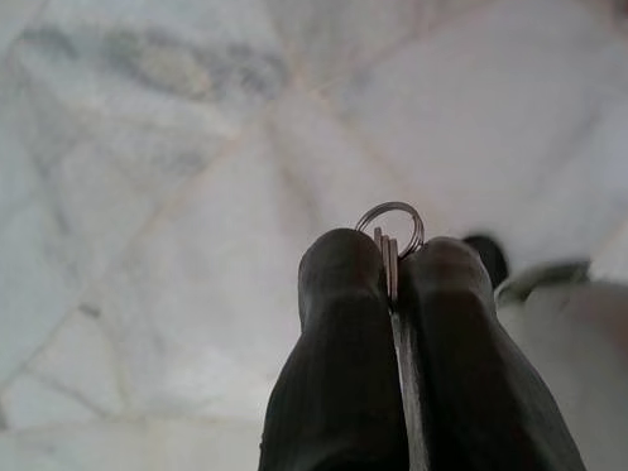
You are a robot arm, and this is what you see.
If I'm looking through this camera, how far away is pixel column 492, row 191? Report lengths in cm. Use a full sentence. Pixel column 492, row 191 sits 61.0 cm from the camera.
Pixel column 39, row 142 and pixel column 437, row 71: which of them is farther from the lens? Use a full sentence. Comparing pixel column 437, row 71 and pixel column 39, row 142, the more distant object is pixel column 39, row 142.
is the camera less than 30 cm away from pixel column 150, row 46 No
